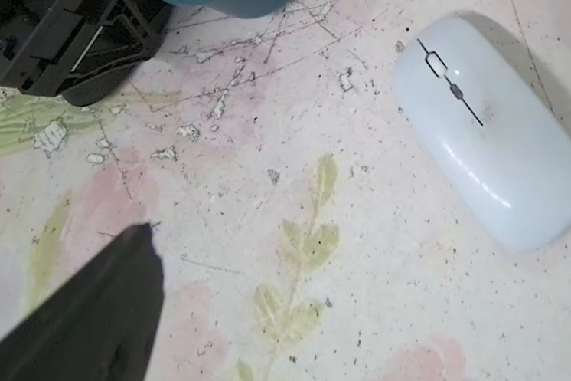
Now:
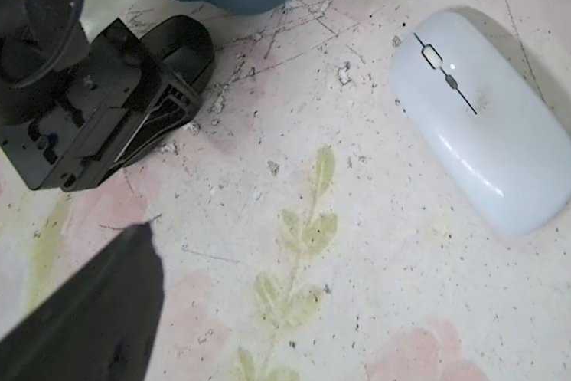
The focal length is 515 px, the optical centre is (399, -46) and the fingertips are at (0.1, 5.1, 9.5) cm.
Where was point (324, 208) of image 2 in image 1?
[326, 219]
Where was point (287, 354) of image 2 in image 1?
[287, 369]
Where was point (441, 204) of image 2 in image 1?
[445, 217]
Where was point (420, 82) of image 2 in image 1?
[424, 90]
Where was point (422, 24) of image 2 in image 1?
[426, 30]
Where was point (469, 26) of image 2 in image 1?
[475, 32]
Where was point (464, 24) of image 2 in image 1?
[469, 30]
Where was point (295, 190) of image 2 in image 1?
[296, 200]
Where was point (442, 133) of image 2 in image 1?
[447, 143]
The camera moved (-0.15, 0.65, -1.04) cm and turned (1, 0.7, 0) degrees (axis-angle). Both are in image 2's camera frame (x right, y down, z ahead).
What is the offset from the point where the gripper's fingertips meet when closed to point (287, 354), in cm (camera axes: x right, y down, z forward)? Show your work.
Same point in image 1: (287, 369)
Lens distortion: small
With the camera's turn undone = (287, 369) rotated by (-1, -0.7, 0) degrees = (279, 385)
Parallax in y = 385 - 354 = 31 px
Pixels from centre = 385 - (-46) = 431 px
Depth = (focal length * move down - pixels from centre * move ahead) / parallax = (515 * 0.65 - 431 * (-1.04)) / 31 = (334.75 - (-448.24)) / 31 = 782.99 / 31 = 25.3 cm
Right of the camera ~ -5.5 cm
Down from the camera ~ 18.3 cm
From the fingertips = (right, down, depth) - fingertips = (-5.5, 18.3, 25.3) - (0.1, 5.1, 9.5) = (-5.6, 13.2, 15.8) cm
If I closed now, would that point be between the fingertips? no
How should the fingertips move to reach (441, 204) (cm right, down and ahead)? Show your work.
Same point in image 1: (445, 217)
Lens distortion: small
With the camera's turn undone = (445, 217) rotated by (-1, -0.7, 0) degrees = (439, 228)
Parallax in y = 228 - 204 = 24 px
Pixels from centre = 228 - (-46) = 274 px
Depth = (focal length * move down - pixels from centre * move ahead) / parallax = (515 * 0.65 - 274 * (-1.04)) / 24 = (334.75 - (-284.96)) / 24 = 619.71 / 24 = 25.8 cm
Right of the camera ~ 2.1 cm
Down from the camera ~ 11.7 cm
From the fingertips = (right, down, depth) - fingertips = (2.1, 11.7, 25.8) - (0.1, 5.1, 9.5) = (2.0, 6.6, 16.3) cm
If I closed now, would that point be between the fingertips? no
